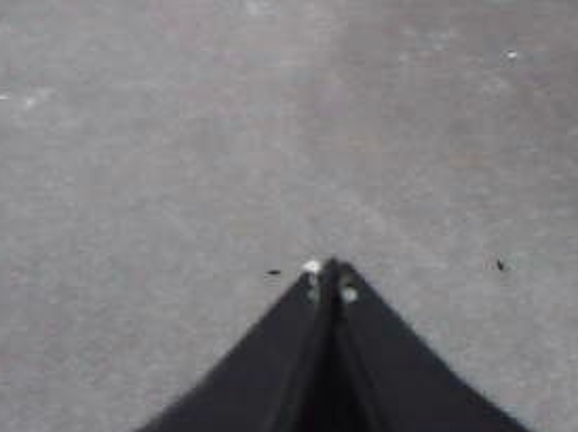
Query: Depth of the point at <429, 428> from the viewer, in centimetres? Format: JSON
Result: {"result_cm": 8.8}
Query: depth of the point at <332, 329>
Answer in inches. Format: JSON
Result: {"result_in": 4.4}
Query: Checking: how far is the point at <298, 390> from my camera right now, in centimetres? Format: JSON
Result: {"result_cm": 9.9}
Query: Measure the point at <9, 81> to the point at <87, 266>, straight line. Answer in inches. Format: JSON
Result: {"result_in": 5.3}
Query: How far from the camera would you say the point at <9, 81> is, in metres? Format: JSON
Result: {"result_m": 0.422}
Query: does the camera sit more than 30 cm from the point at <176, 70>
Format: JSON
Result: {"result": true}
